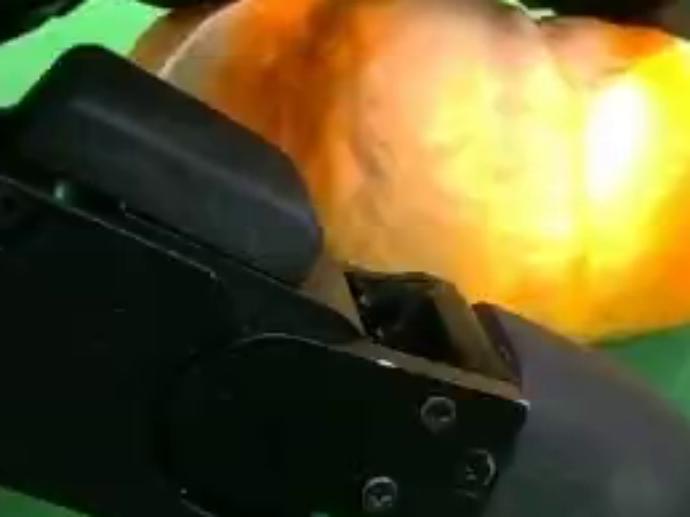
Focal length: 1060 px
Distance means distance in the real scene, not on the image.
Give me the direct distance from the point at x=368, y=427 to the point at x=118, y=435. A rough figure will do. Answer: They're about 2 centimetres apart.
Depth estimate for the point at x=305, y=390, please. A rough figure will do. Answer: Roughly 9 centimetres.
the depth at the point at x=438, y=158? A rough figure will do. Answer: Estimated at 13 centimetres.
